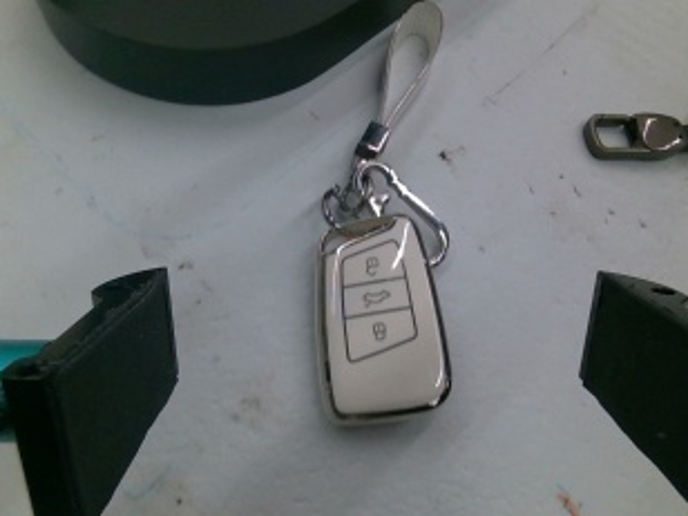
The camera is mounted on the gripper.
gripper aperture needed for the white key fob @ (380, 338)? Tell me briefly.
The real width of the white key fob @ (380, 338) is roughly 4.0 cm.
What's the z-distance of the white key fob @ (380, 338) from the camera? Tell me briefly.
The estimated depth of the white key fob @ (380, 338) from the camera is 15.5 cm.
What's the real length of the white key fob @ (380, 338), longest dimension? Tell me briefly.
The overall length of the white key fob @ (380, 338) works out to 6.6 cm.
